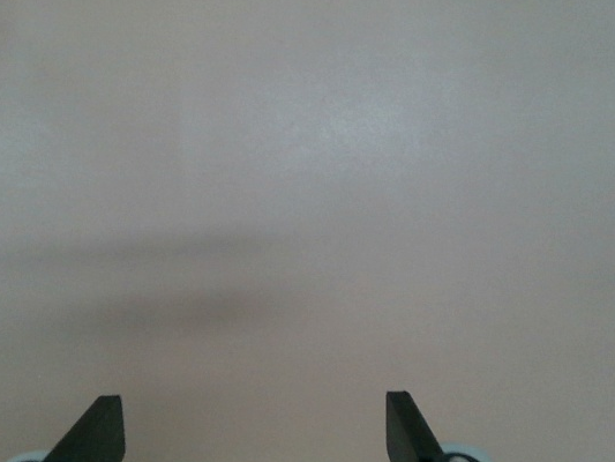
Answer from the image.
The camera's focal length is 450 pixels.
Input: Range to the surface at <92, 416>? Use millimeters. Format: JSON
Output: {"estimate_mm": 135}
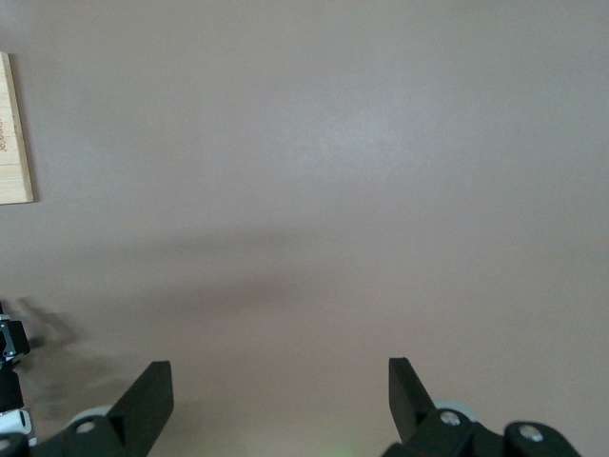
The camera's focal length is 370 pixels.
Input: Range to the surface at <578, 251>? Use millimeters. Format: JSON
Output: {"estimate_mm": 644}
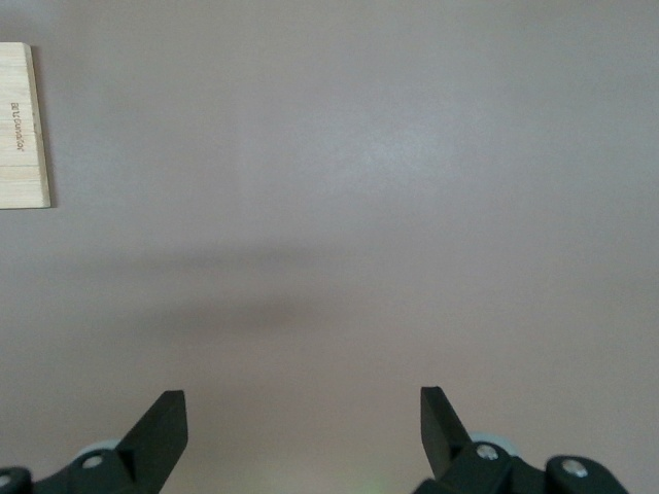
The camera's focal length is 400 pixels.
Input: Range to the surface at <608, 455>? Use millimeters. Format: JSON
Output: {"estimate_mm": 687}
